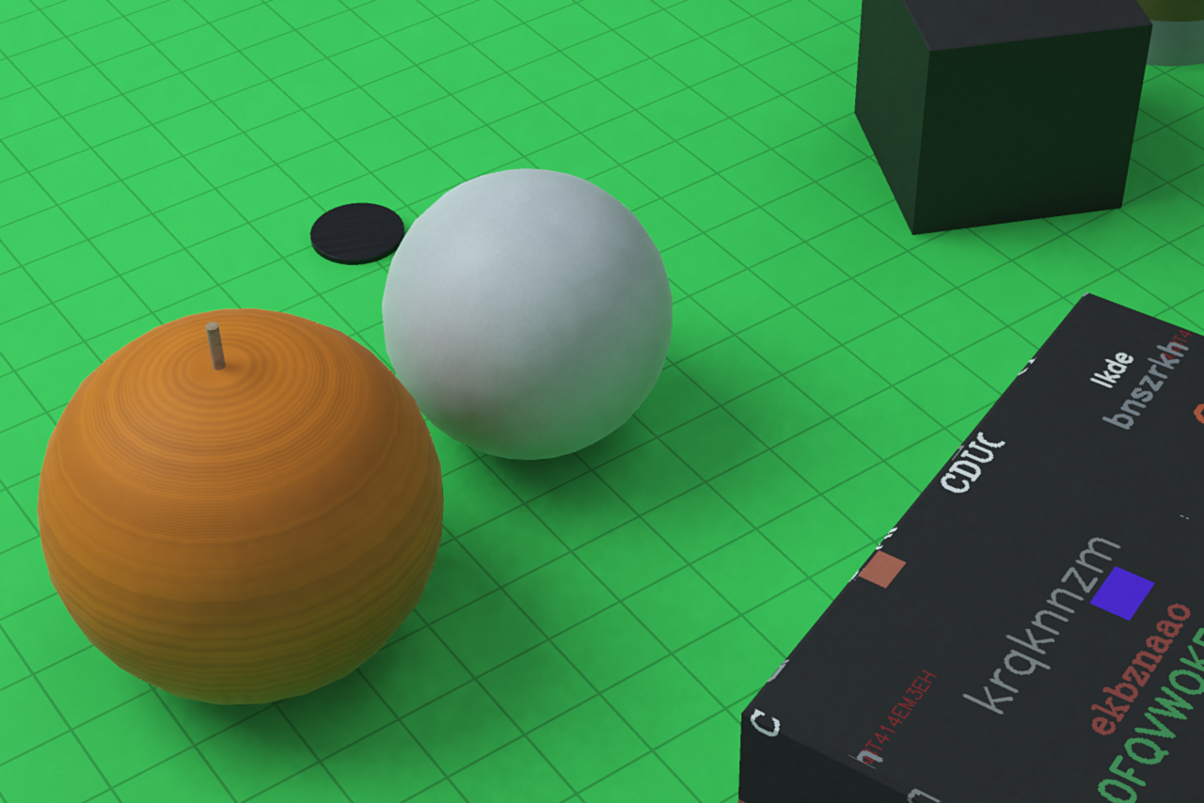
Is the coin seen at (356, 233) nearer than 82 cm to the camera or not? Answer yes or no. yes
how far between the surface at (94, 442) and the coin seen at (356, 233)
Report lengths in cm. ~16.9 cm
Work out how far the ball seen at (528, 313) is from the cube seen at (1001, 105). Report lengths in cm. ~15.4 cm
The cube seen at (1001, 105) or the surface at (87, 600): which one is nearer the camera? the surface at (87, 600)
